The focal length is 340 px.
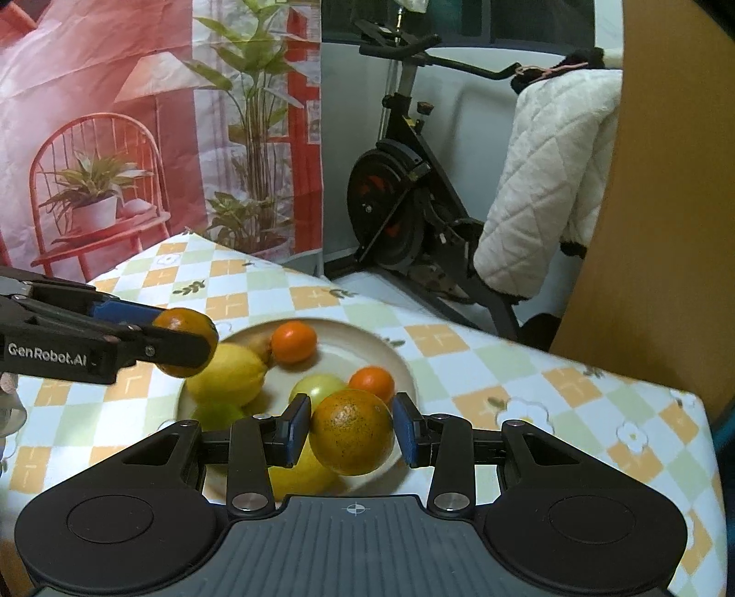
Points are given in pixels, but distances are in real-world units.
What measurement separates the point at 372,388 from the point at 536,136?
0.555 m

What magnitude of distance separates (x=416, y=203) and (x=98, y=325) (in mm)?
1079

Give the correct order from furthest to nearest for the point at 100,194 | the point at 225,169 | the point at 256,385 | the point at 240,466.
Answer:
the point at 225,169 → the point at 100,194 → the point at 256,385 → the point at 240,466

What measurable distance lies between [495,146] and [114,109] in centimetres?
121.2

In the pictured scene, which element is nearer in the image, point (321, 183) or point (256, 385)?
point (256, 385)

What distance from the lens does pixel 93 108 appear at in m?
0.561

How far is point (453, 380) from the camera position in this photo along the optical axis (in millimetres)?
311

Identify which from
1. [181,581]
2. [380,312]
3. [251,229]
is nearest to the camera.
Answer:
[181,581]

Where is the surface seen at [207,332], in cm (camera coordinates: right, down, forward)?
(-8.2, 0.6, 18.5)

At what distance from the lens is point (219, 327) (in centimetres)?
37.0

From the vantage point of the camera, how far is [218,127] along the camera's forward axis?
31.51 inches

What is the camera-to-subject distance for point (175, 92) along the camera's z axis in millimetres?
672

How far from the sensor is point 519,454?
0.230 feet

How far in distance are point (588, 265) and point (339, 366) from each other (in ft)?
1.227

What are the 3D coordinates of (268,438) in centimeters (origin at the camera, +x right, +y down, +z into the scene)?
(-2.6, 3.6, 10.0)

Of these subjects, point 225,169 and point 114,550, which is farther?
point 225,169

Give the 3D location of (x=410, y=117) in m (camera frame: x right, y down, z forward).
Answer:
(0.202, -0.696, 1.015)

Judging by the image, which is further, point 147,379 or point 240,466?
point 147,379

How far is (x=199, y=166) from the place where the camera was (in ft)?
2.742

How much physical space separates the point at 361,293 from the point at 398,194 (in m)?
0.420

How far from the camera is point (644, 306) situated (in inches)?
12.93

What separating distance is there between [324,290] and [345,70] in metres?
1.229

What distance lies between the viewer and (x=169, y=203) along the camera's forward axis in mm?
845
